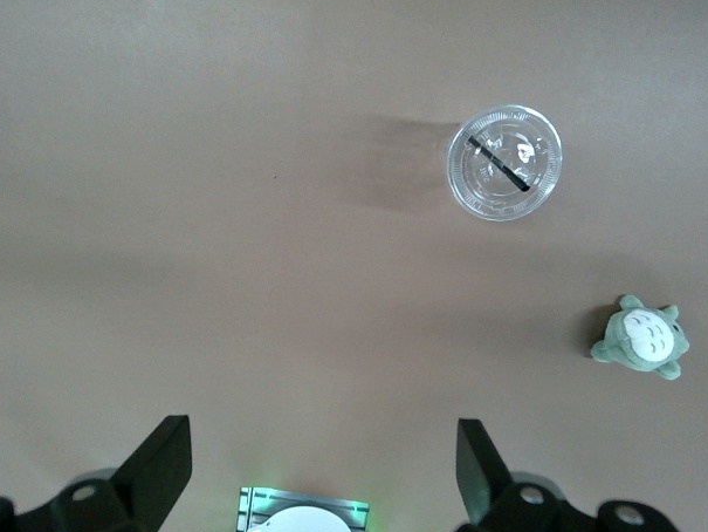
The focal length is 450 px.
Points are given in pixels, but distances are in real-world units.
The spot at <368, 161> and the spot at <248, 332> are 26.9 cm apart.
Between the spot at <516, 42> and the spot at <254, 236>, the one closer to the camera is the spot at <516, 42>.
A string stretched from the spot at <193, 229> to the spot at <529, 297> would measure 42.7 cm.
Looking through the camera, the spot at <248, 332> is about 59.6 cm away.
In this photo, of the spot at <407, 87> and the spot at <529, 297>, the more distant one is the spot at <529, 297>.
